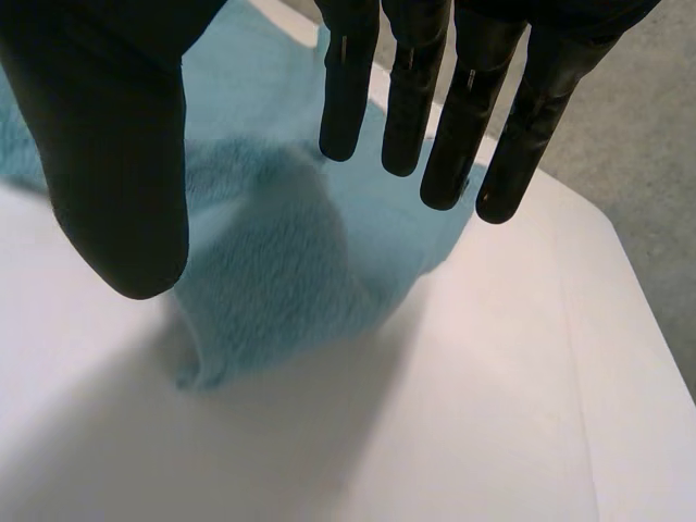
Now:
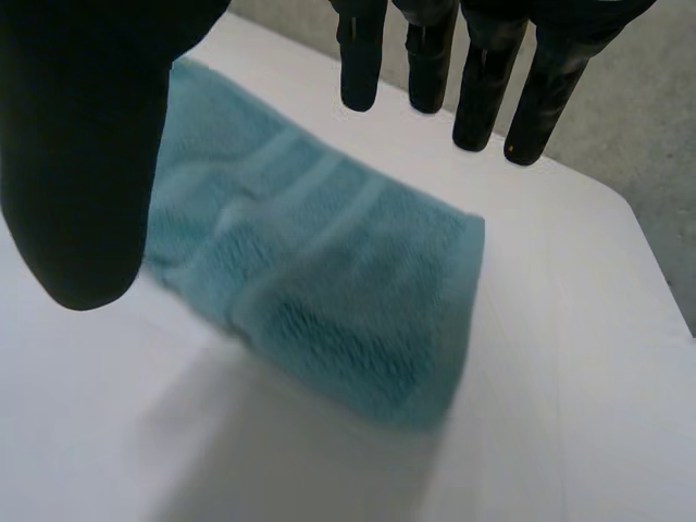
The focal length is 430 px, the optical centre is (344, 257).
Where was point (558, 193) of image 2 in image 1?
[556, 203]
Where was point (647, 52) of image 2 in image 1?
[642, 94]
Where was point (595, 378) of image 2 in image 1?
[592, 342]
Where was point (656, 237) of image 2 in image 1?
[628, 254]
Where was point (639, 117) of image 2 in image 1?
[628, 149]
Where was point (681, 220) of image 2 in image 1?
[650, 241]
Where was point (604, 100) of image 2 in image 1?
[601, 130]
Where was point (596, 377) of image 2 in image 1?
[593, 342]
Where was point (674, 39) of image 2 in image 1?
[665, 87]
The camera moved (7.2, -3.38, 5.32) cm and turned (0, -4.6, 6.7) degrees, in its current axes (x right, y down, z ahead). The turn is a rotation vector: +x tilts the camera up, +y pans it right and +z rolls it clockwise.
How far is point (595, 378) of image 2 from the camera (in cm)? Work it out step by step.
Same point in image 1: (592, 342)
Lens distortion: small
With the camera's turn undone = (592, 342) rotated by (0, 4.6, -6.7) degrees = (649, 313)
Disparity in y = 313 - 378 = -65 px
Pixels from centre = 313 - 257 = 56 px
Depth = (focal length * move down - pixels from centre * move ahead) / disparity = (430 * (-3.38) - 56 * 5.32) / (-65) = (-1453.4 - 297.92) / (-65) = -1751.32 / (-65) = 26.9 cm
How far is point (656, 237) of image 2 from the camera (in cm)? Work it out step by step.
Same point in image 1: (628, 254)
Lens distortion: small
With the camera's turn undone = (628, 254) rotated by (0, 4.6, -6.7) degrees = (678, 217)
Disparity in x = 678 - 656 = 22 px
Pixels from centre = 678 - 344 = 334 px
Depth = (focal length * move right - pixels from centre * move ahead) / disparity = (430 * 7.2 - 334 * 5.32) / 22 = (3096 - 1776.88) / 22 = 1319.12 / 22 = 60.0 cm
